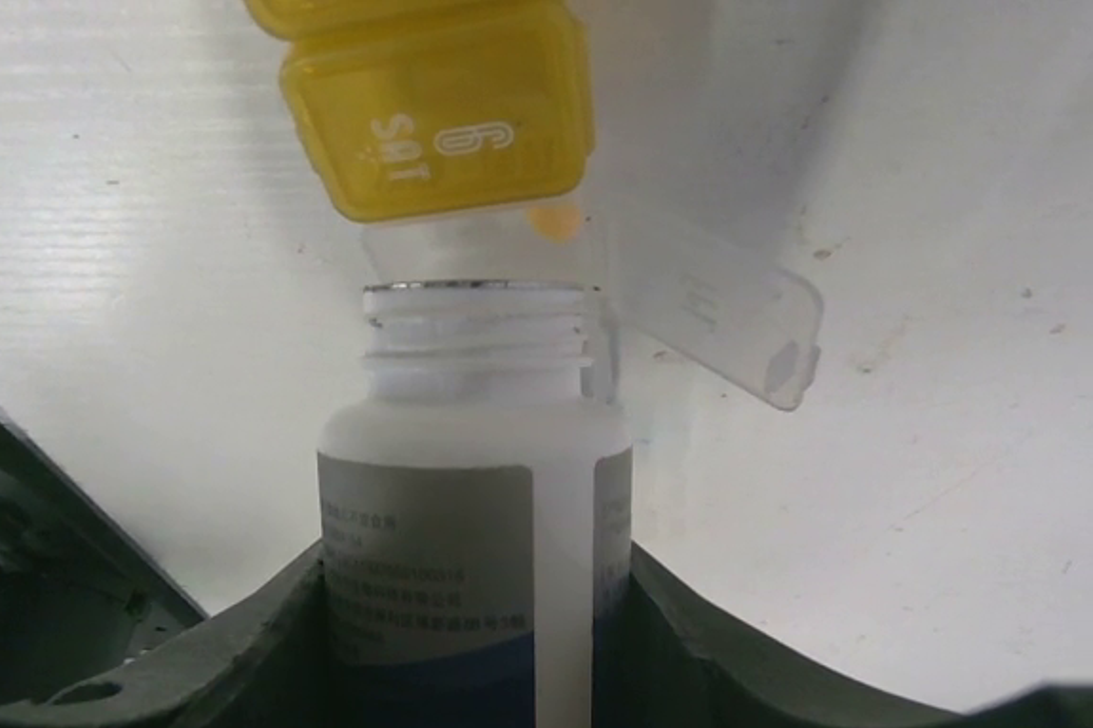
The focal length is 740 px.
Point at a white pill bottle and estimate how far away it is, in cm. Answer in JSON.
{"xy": [478, 481], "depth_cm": 9.6}
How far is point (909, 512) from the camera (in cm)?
23.6
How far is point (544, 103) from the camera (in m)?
0.101
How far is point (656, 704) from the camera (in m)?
0.104
